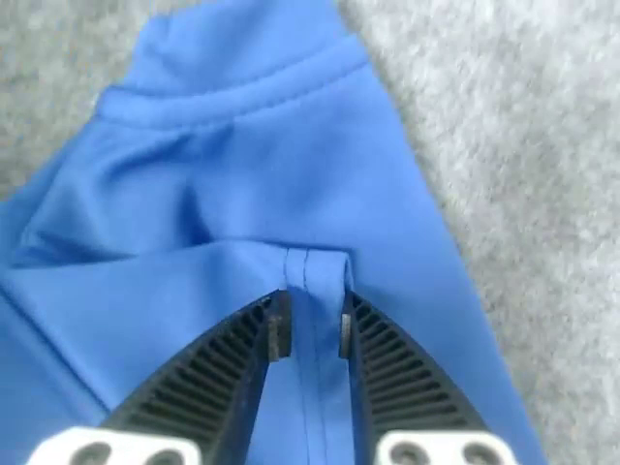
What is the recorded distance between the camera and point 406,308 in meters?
0.131

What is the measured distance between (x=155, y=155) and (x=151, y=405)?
0.210 feet

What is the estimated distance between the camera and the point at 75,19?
0.370ft

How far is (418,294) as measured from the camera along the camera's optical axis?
0.130 m

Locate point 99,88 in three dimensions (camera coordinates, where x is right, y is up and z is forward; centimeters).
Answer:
(-5.8, 3.9, 11.7)

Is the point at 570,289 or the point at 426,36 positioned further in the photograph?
the point at 570,289

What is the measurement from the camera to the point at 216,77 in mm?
114

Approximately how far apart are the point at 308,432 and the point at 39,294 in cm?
9.0

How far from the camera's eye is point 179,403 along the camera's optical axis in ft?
0.281

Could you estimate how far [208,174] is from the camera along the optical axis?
0.121m

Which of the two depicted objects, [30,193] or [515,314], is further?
[515,314]

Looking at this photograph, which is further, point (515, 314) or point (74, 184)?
point (515, 314)

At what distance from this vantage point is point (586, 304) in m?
0.145

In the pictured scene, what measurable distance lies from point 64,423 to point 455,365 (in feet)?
0.395

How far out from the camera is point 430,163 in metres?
0.130

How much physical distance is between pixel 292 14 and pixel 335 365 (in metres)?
0.100

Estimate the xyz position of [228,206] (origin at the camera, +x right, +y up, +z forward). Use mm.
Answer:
(-25, 7, 123)

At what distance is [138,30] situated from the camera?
115 mm

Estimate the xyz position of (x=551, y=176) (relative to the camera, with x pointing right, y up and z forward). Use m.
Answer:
(0.071, 0.017, 0.134)

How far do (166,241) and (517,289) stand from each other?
110 millimetres

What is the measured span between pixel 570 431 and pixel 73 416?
0.545ft
